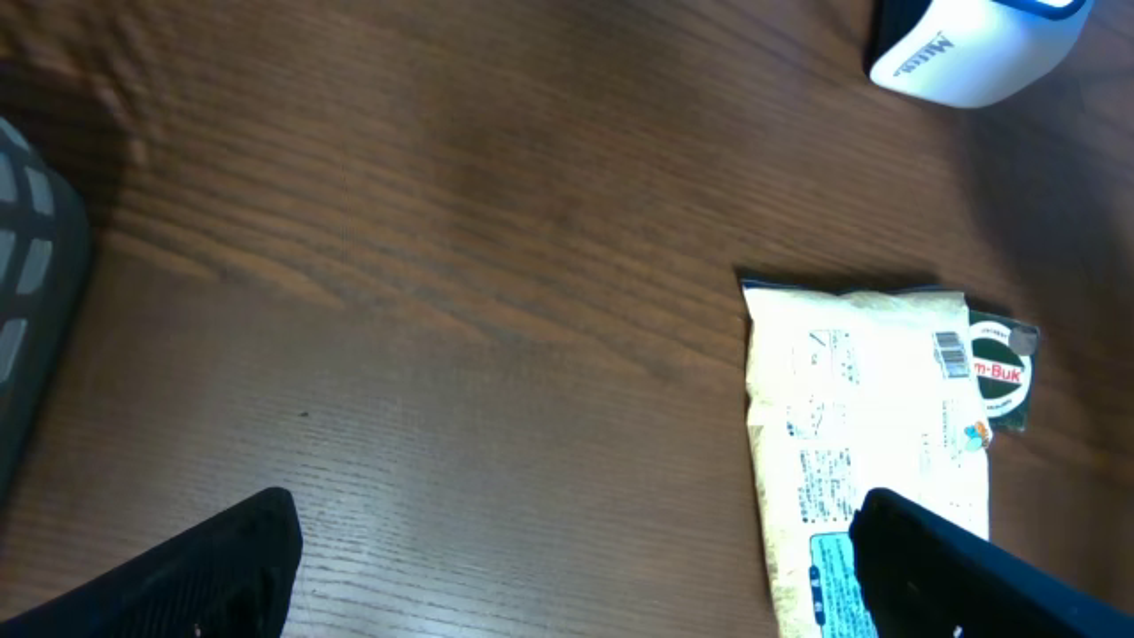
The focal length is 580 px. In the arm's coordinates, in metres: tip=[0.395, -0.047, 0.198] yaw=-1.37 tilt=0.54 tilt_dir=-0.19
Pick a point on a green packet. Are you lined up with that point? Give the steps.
Green packet: at (1005, 339)
Where the gripper would land: (480, 400)
Gap right in the picture ≈ 0.297 m
Gap up in the picture ≈ 0.034 m
Picture right, in the arm's axes = (cos(yaw), sin(yaw)) = (cos(-1.37), sin(-1.37)) = (0.199, -0.980)
Picture up, in the arm's axes = (-sin(yaw), cos(yaw)) = (0.980, 0.199)
Move = gap right * picture right + gap up * picture up = 0.297 * (0.199, -0.980) + 0.034 * (0.980, 0.199) = (0.092, -0.284) m
Goal = tip + move = (0.395, -0.047) + (0.092, -0.284) = (0.487, -0.331) m
Distance to move = sqrt(0.092^2 + (-0.284)^2) = 0.299 m
Lined up (within 0.02 m)? 0.299 >= 0.02, so no
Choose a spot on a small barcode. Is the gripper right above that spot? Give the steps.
Small barcode: at (950, 348)
Where the gripper would land: (480, 400)
Gap right in the picture ≈ 0.237 m
Gap up in the picture ≈ 0.028 m
Picture right, in the arm's axes = (cos(yaw), sin(yaw)) = (cos(-1.37), sin(-1.37)) = (0.199, -0.980)
Picture up, in the arm's axes = (-sin(yaw), cos(yaw)) = (0.980, 0.199)
Move = gap right * picture right + gap up * picture up = 0.237 * (0.199, -0.980) + 0.028 * (0.980, 0.199) = (0.075, -0.227) m
Goal = tip + move = (0.395, -0.047) + (0.075, -0.227) = (0.470, -0.274) m
Distance to move = sqrt(0.075^2 + (-0.227)^2) = 0.239 m
Lined up (within 0.02 m)? 0.239 >= 0.02, so no
